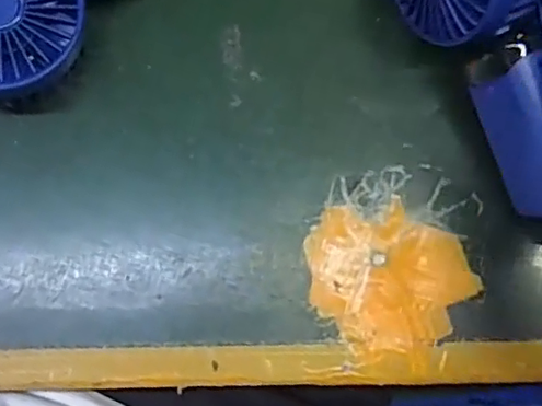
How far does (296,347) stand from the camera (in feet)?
1.11

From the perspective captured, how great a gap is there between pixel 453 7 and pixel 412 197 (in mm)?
101

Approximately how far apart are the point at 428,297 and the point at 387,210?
50 mm

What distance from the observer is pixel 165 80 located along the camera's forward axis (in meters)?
0.35

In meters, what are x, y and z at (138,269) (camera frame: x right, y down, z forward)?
(-0.072, 0.036, 0.333)

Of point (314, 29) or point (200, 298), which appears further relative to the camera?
point (314, 29)

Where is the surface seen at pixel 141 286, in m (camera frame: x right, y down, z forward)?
(-0.070, 0.045, 0.333)

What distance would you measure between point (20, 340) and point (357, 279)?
0.603 feet

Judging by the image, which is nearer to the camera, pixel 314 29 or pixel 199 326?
pixel 199 326

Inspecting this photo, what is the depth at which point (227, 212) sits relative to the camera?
344mm

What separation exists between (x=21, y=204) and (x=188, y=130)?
0.10 meters

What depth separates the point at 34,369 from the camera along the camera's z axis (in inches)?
12.56

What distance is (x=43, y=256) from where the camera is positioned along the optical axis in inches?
12.97

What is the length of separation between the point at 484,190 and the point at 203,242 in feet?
0.52

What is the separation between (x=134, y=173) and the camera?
342 millimetres

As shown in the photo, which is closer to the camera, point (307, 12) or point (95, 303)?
point (95, 303)

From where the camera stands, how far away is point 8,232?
0.33 metres

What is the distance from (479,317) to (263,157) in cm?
14.8

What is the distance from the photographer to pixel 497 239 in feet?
1.19

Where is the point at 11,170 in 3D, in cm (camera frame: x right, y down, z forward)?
(-14.6, -1.8, 33.5)

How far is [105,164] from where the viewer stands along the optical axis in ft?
1.12
